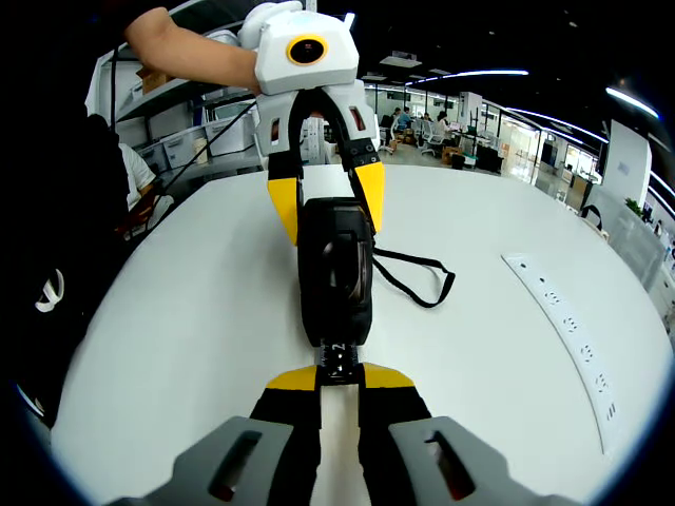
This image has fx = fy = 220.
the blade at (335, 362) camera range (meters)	0.117
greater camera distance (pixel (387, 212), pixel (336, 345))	pixel (387, 212)
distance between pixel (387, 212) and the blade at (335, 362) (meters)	0.258
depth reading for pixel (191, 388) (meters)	0.114
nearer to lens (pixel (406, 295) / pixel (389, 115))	pixel (406, 295)
